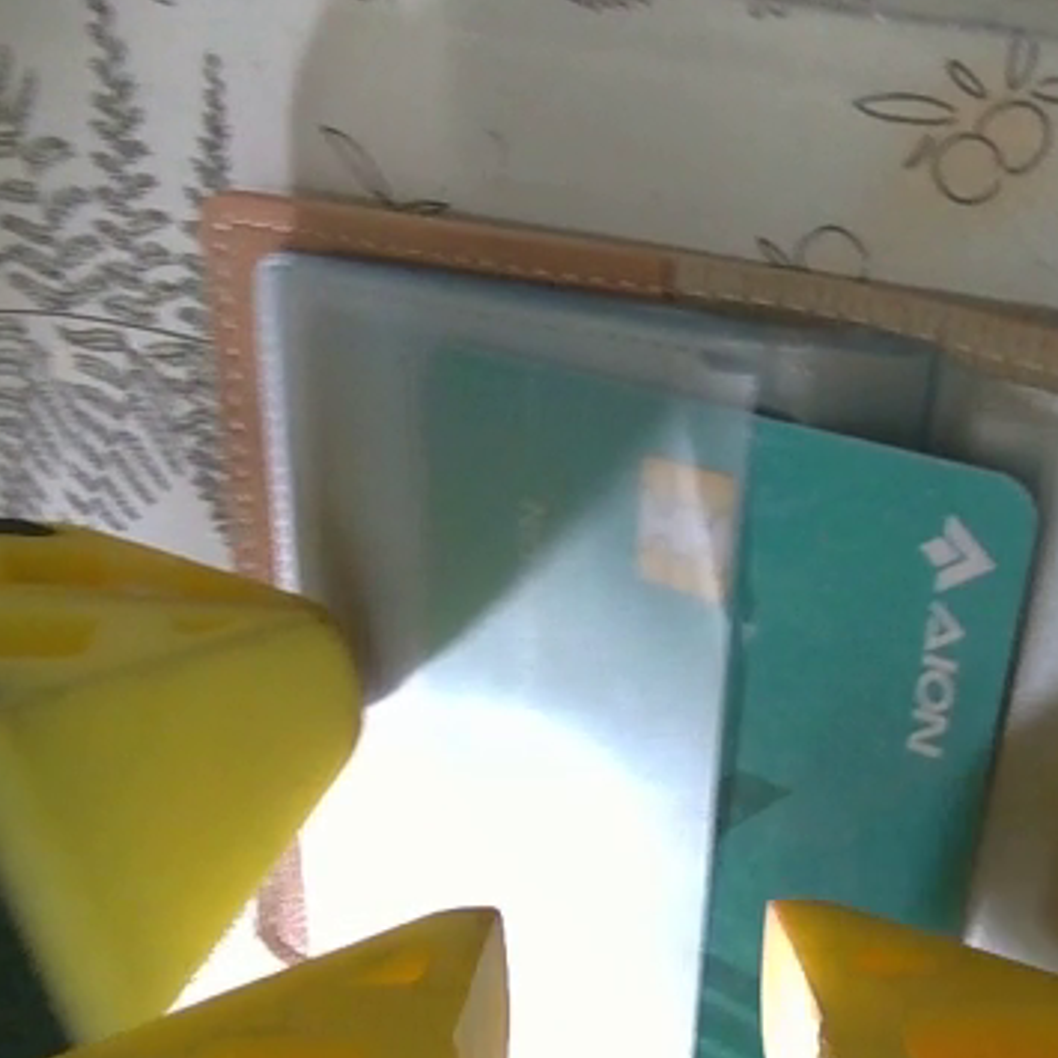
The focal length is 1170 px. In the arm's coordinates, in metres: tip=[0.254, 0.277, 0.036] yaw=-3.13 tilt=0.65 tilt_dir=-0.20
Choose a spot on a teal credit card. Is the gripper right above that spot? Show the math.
Teal credit card: pixel (883, 698)
Spot straight below the gripper: (714, 890)
Gap right in the image ~ 0.014 m
Gap up in the image ~ 0.022 m
Image right, in the arm's axes = (cos(yaw), sin(yaw)) = (cos(-3.13), sin(-3.13)) = (-1.000, -0.012)
Image up, in the arm's axes = (-sin(yaw), cos(yaw)) = (0.012, -1.000)
Move = gap right * image right + gap up * image up = 0.014 * (-1.000, -0.012) + 0.022 * (0.012, -1.000) = (-0.014, -0.022) m
Goal = tip + move = (0.254, 0.277) + (-0.014, -0.022) = (0.240, 0.255) m
Length of the move = sqrt((-0.014)**2 + (-0.022)**2) = 0.026 m
Lined up (within 0.02 m)? 0.026 >= 0.02, so no
